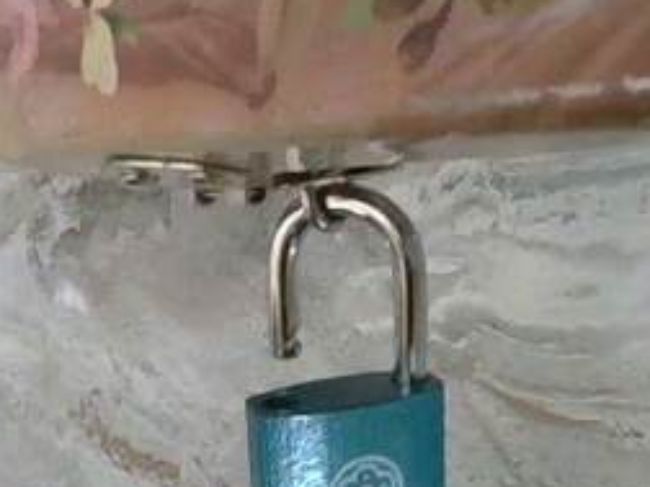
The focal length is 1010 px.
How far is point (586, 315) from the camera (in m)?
0.164
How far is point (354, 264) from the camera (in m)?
0.209
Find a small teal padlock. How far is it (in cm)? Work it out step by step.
Location: (352, 444)
Endpoints: (263, 393), (441, 387)
Apparent span = √((441 − 263)² + (393 − 387)²) = 178 px
Physical span ≈ 2.2 cm
Distance from the camera = focal length × physical span / apparent span = 1010 × 2.2 / 178 = 12.5 cm
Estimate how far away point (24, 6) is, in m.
0.118
